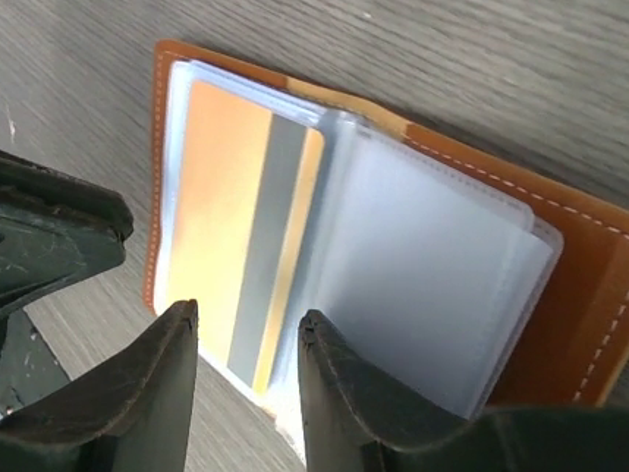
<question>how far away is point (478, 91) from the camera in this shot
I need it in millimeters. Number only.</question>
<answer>127</answer>
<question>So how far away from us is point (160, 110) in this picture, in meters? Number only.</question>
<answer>0.199</answer>
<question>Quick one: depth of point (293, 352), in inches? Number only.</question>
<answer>6.4</answer>
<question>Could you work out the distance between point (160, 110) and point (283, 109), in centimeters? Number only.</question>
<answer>6.8</answer>
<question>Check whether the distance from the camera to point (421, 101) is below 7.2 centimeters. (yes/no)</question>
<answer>no</answer>
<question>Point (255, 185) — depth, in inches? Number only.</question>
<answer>6.4</answer>
